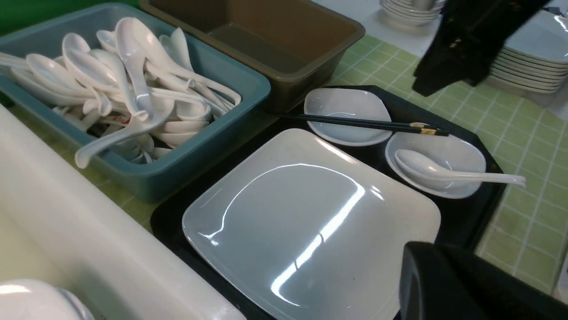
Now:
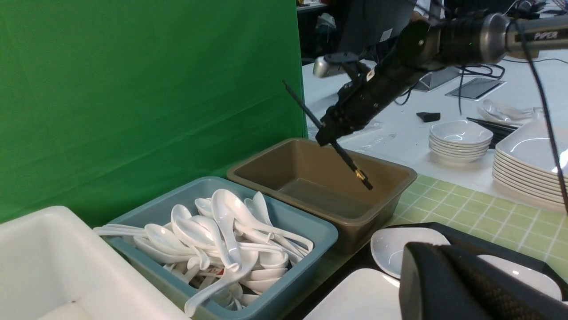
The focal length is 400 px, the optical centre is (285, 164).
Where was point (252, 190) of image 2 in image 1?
[171, 26]
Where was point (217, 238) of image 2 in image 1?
[122, 80]
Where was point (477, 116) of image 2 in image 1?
out of view
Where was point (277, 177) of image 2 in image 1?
[205, 16]
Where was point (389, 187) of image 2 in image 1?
[332, 42]
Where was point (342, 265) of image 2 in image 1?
[271, 124]
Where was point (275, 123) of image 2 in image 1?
out of view
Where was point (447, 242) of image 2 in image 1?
[384, 109]
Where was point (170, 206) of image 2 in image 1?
[62, 35]
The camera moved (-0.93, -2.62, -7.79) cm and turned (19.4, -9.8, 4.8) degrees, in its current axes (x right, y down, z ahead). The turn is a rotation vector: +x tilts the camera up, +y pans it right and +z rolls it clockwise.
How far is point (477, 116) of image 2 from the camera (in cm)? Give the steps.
Match in image 1: out of view, so can't triangulate
Estimated depth: about 121.6 cm
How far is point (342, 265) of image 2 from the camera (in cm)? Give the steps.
Match in image 1: (271, 124)
Lens distortion: small
Corrected for the turn = (271, 124) rotated by (-19.4, 9.8, -4.8) degrees = (343, 260)
Shift in y = 260 - 265 = -5 px, too small to triangulate
Estimated depth: about 63.5 cm
